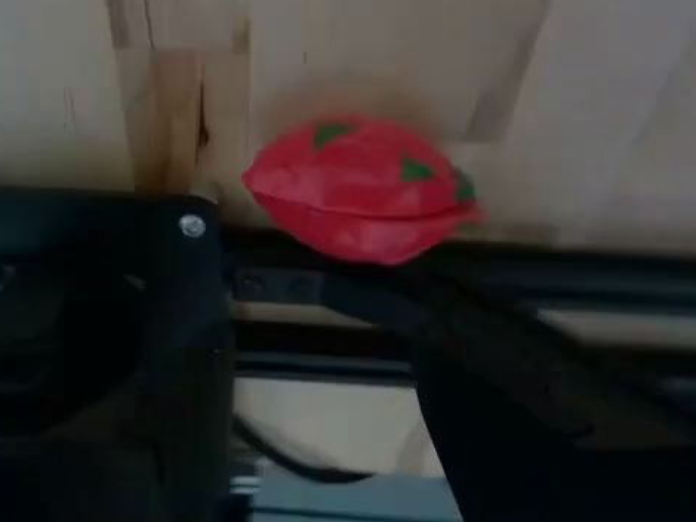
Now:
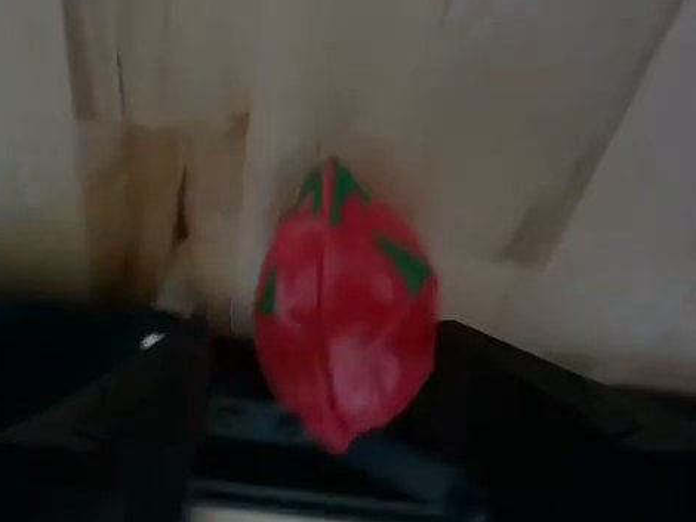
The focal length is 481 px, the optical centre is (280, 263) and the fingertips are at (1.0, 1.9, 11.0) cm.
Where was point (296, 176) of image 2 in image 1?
[291, 82]
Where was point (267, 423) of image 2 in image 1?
[283, 286]
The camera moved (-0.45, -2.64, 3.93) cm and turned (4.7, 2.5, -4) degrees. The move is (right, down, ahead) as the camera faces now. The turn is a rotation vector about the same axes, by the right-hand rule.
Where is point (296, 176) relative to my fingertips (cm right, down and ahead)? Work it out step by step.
Same point in image 1: (291, 82)
Lens distortion: small
Corrected for the turn = (291, 82) rotated by (-4.7, -2.5, 4) degrees = (281, 126)
Parallax in y = 126 - 176 = -50 px
Pixels from centre = 126 - 263 = -137 px
Depth = (focal length × move down - pixels from centre × move ahead) / parallax = (481 × (-2.64) - (-137) × 3.93) / (-50) = (-1269.84 - (-538.41)) / (-50) = -731.43 / (-50) = 14.6 cm
Right of the camera = (x - centre x) × depth / focal length = (296 - 280) × 14.6 / 481 = 0.5 cm
Down from the camera = (y - centre y) × depth / focal length = (176 - 263) × 14.6 / 481 = -2.6 cm
From the fingertips = (right, down, depth) - fingertips = (0.5, -2.6, 14.6) - (1.0, 1.9, 11.0) = (-0.5, -4.5, 3.6) cm
Would closing now pinch that exact spot? no
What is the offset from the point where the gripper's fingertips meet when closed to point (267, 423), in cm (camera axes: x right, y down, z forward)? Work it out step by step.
Same point in image 1: (283, 286)
Lens distortion: small
Corrected for the turn = (283, 286) rotated by (-4.7, -2.5, 4) degrees = (259, 325)
Parallax in y = 325 - 423 = -98 px
Pixels from centre = 325 - 263 = 62 px
Depth = (focal length × move down - pixels from centre × move ahead) / parallax = (481 × (-2.64) - 62 × 3.93) / (-98) = (-1269.84 - 243.66) / (-98) = -1513.5 / (-98) = 15.4 cm
Right of the camera = (x - centre x) × depth / focal length = (267 - 280) × 15.4 / 481 = -0.4 cm
Down from the camera = (y - centre y) × depth / focal length = (423 - 263) × 15.4 / 481 = 5.1 cm
From the fingertips = (right, down, depth) - fingertips = (-0.4, 5.1, 15.4) - (1.0, 1.9, 11.0) = (-1.4, 3.2, 4.4) cm
Would closing now pinch that exact spot? no
